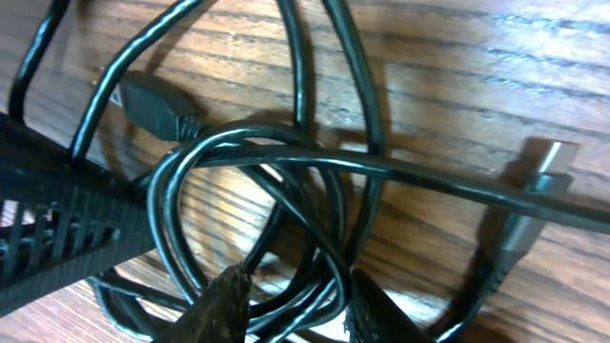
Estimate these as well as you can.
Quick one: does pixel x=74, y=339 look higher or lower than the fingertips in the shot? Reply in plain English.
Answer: In the shot, pixel x=74, y=339 appears lower than the fingertips.
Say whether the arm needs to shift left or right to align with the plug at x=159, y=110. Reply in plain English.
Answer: The plug at x=159, y=110 is positioned to the gripper's left.
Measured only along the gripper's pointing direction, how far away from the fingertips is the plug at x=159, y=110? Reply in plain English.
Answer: Along the tool axis, the plug at x=159, y=110 sits beyond the tool tip by 2.0 centimetres.
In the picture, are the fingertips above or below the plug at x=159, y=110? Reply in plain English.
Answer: The fingertips appear below the plug at x=159, y=110 in the picture.
